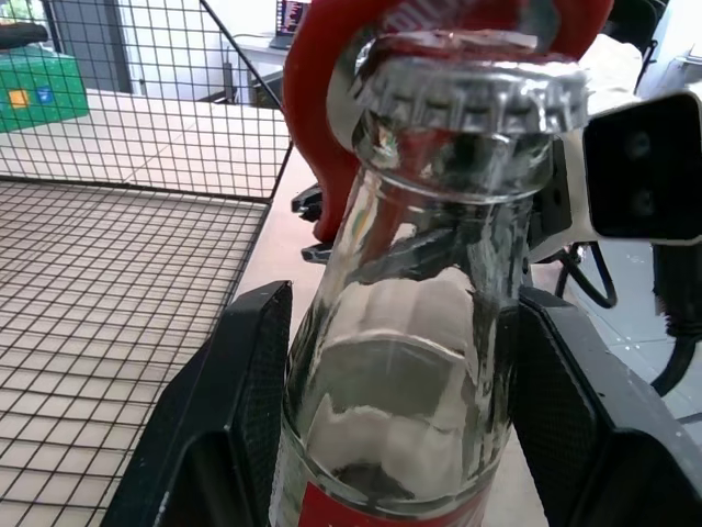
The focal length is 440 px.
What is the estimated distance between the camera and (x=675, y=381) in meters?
0.14

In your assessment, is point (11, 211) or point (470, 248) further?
point (11, 211)

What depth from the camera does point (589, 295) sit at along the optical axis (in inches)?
9.98

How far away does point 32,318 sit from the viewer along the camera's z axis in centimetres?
25.5

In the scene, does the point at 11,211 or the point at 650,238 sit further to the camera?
the point at 11,211

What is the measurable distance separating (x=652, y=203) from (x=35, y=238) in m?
0.39

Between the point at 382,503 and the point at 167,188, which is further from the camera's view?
the point at 167,188

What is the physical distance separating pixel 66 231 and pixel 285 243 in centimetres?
17.5

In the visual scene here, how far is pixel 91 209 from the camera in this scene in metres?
0.37

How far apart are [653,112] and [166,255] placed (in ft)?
1.01

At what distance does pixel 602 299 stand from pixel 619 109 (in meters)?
0.16

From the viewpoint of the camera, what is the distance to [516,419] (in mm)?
88

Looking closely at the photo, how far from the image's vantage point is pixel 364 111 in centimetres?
7.5

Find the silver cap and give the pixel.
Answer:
[472, 92]

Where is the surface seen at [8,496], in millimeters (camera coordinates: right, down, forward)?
(-139, 93, 173)

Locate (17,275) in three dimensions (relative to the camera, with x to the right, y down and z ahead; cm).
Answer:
(-22.6, 0.6, 28.8)

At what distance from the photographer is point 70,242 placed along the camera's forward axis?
328 millimetres

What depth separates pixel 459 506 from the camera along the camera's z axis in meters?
0.08
